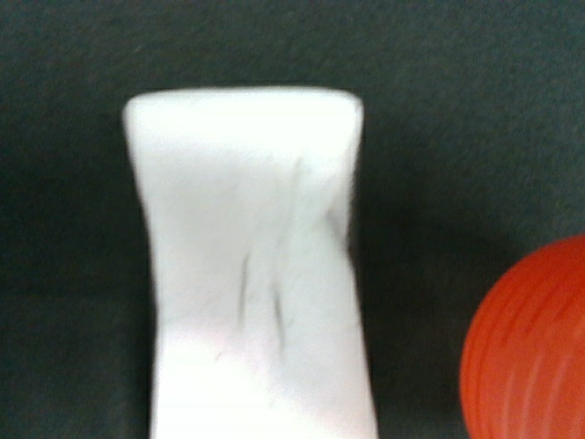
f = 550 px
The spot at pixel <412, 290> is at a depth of 15.4 cm.
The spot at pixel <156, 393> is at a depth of 13.3 cm.
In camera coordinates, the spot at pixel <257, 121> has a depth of 12.7 cm.
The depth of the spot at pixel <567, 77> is 15.3 cm.
